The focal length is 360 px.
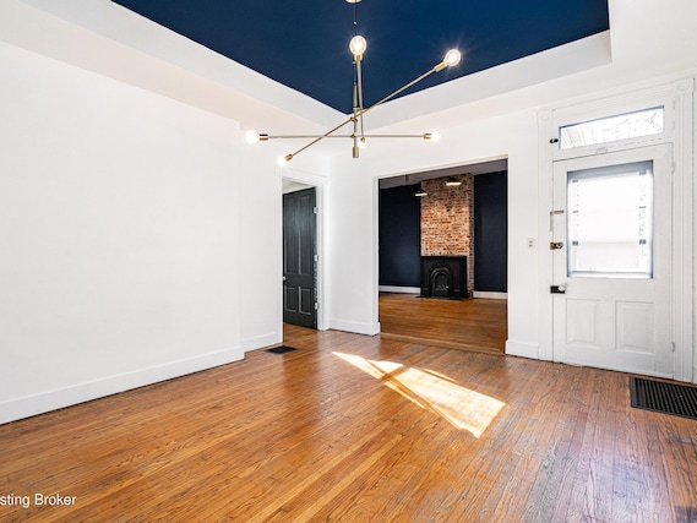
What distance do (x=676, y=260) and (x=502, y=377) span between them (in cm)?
198

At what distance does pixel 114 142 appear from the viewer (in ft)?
10.9

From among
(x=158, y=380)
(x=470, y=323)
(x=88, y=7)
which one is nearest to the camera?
(x=88, y=7)

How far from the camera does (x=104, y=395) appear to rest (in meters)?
3.22

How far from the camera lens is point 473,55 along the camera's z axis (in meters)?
3.74

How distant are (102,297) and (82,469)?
62.5 inches

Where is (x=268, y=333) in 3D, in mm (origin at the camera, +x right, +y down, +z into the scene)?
(-1129, 1019, 5090)

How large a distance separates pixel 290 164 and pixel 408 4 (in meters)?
2.94

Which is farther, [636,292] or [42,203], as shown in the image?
[636,292]

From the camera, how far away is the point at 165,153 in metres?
3.73

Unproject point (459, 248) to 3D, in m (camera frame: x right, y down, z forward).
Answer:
(2.99, -0.37, 9.99)

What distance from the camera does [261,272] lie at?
16.4 ft

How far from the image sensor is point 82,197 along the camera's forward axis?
3.11 meters

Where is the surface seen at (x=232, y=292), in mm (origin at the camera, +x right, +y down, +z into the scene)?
(-1431, 375, 4403)

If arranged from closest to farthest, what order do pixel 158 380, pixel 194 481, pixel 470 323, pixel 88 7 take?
pixel 194 481 → pixel 88 7 → pixel 158 380 → pixel 470 323

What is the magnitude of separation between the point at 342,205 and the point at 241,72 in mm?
2736

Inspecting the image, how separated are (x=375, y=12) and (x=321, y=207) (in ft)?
11.0

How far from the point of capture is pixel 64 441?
2444 millimetres

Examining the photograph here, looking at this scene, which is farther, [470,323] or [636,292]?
[470,323]

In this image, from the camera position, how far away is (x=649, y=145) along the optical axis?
372 cm

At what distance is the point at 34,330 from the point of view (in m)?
2.83

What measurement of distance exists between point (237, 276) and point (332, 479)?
116 inches

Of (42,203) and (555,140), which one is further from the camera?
(555,140)
